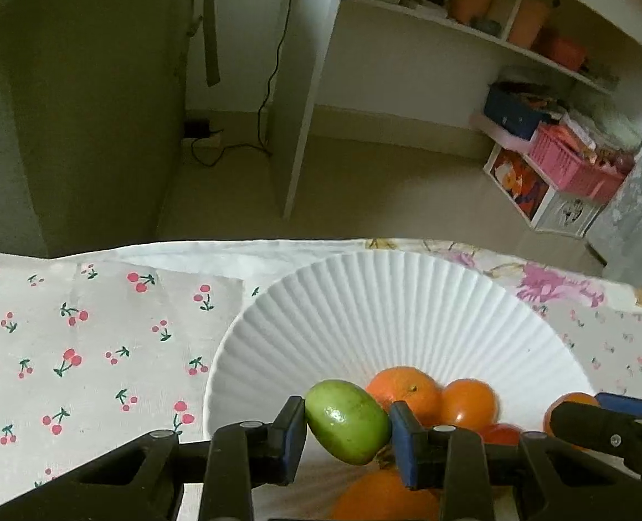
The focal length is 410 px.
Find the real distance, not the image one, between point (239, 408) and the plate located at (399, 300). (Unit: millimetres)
Approximately 114 mm.
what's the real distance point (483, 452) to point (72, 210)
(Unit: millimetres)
282 mm or so.
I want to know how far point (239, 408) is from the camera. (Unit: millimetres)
Close to 162 mm.
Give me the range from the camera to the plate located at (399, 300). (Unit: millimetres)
Looks like 235 mm.
